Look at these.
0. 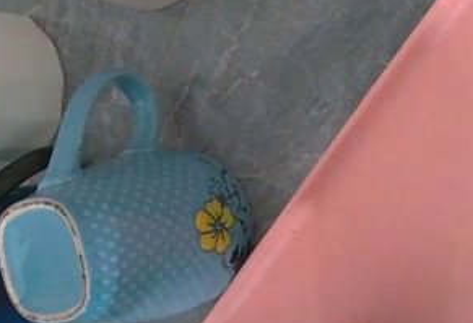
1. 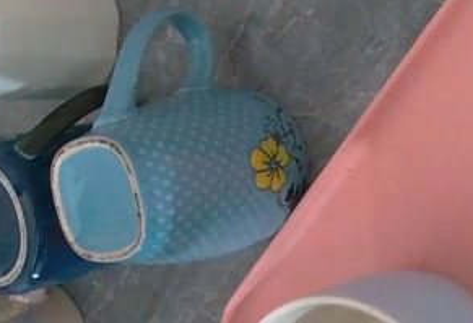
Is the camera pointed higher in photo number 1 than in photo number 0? no
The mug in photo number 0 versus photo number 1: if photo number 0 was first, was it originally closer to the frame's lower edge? yes
